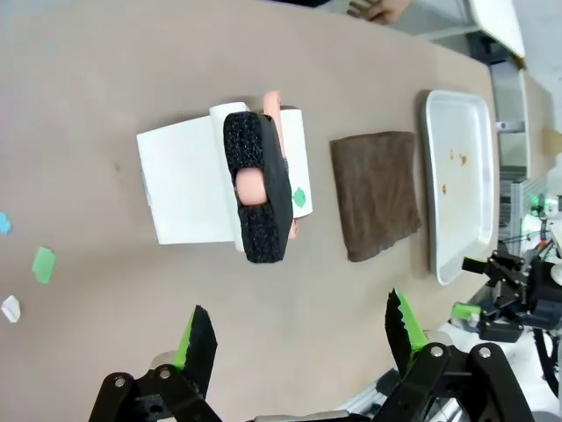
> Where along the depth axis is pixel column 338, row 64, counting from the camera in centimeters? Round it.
about 38 cm
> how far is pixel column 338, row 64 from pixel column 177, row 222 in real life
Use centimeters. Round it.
about 29 cm
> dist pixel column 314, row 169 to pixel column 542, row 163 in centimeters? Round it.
about 221 cm
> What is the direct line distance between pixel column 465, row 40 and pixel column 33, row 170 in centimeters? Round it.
about 364 cm
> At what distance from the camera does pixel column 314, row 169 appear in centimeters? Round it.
about 37 cm
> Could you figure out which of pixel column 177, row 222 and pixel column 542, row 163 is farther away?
pixel column 542, row 163
